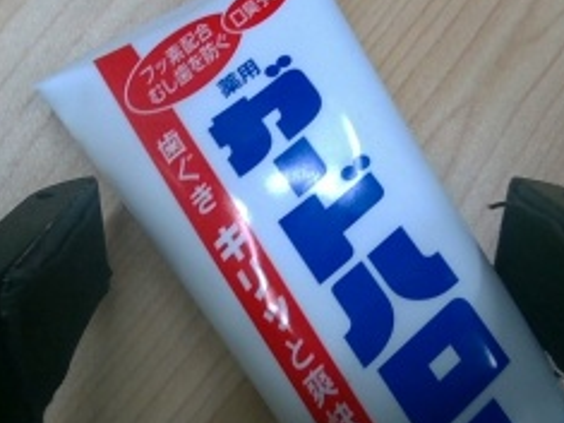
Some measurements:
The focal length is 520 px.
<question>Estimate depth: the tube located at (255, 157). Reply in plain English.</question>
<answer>It's about 8.5 cm away.</answer>
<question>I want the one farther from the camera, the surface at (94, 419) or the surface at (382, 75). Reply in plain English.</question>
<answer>The surface at (382, 75) is further away.</answer>
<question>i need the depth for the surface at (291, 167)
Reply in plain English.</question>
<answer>I'd estimate 8.5 cm.</answer>
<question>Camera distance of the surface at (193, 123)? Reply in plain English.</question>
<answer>About 8.7 cm from the camera.</answer>
